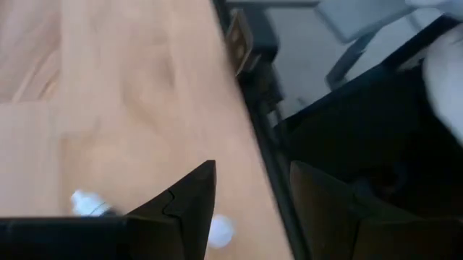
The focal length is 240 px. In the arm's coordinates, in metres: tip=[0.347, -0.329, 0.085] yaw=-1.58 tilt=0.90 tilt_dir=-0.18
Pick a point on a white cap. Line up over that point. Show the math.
White cap: pixel (90, 206)
Spot straight below the gripper: (223, 210)
Error right in the image ≈ -0.090 m
Error up in the image ≈ -0.005 m
Image right, in the arm's axes = (cos(yaw), sin(yaw)) = (cos(-1.58), sin(-1.58)) = (-0.009, -1.000)
Image up, in the arm's axes = (-sin(yaw), cos(yaw)) = (1.000, -0.009)
Move = error right × image right + error up × image up = -0.090 × (-0.009, -1.000) + (-0.005) × (1.000, -0.009) = (-0.004, 0.090) m
New position = tip + move = (0.347, -0.329) + (-0.004, 0.090) = (0.343, -0.239) m
Distance to move = √((-0.004)² + 0.090²) = 0.090 m
Lined up before the move (within 0.02 m)? 0.090 ≥ 0.02, so no
